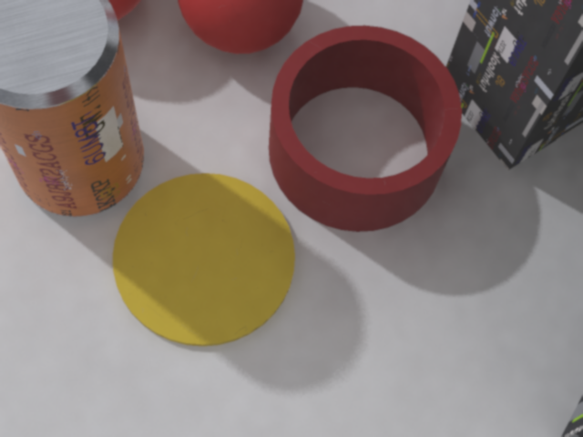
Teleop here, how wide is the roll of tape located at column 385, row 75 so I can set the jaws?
About 9.1 centimeters, judging by the image.
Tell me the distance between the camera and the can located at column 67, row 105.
Estimated at 39.4 centimeters.
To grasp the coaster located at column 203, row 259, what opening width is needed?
Best guess: 9.0 centimeters.
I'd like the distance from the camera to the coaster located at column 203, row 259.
The depth is 48.9 centimeters.
